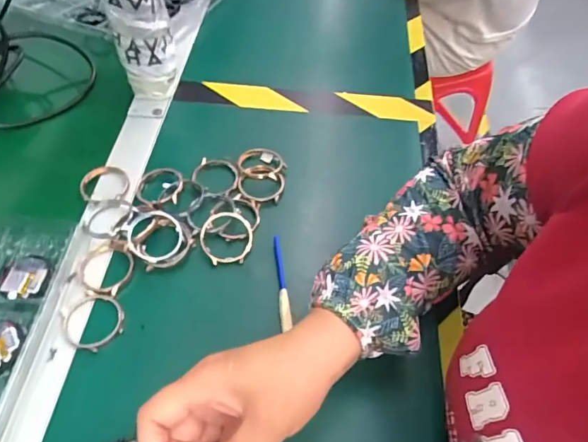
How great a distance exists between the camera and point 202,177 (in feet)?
1.53

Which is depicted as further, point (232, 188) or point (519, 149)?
point (232, 188)

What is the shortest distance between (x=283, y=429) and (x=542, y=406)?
0.435ft

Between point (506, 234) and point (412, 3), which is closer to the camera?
point (506, 234)

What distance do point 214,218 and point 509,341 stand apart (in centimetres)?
25.8

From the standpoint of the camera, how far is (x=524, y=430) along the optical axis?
234mm

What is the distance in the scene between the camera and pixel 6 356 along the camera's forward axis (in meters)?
0.34

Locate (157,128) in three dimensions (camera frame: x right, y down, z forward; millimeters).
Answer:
(-156, -106, 518)

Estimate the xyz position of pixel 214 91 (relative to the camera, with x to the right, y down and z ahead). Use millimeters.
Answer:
(-94, -153, 540)

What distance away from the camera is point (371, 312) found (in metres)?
0.29

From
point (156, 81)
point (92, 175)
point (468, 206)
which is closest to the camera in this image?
point (468, 206)

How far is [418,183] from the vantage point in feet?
1.19

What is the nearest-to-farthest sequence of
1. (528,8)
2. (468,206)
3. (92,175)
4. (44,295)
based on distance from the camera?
(468,206) < (44,295) < (92,175) < (528,8)

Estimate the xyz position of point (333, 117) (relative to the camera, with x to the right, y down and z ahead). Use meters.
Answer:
(0.047, -0.120, 0.532)

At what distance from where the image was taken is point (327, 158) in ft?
1.69

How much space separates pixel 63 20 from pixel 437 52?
76.0 cm

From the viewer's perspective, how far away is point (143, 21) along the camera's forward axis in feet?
1.48

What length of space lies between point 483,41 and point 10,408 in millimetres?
1098

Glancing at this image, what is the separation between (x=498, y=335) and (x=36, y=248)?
0.37 meters

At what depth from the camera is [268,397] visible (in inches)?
9.72

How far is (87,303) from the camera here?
1.214 feet

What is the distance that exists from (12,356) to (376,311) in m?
0.27

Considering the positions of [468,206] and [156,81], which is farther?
[156,81]
